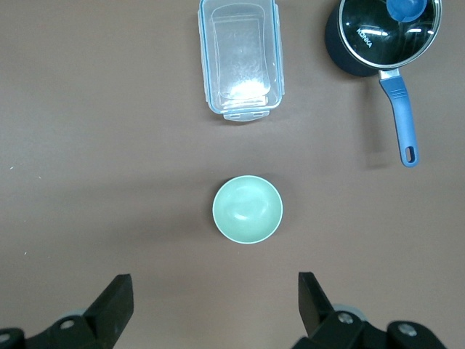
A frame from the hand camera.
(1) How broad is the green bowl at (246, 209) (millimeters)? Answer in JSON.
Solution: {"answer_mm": 137}
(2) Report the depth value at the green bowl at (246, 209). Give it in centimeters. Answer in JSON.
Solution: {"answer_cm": 58.1}
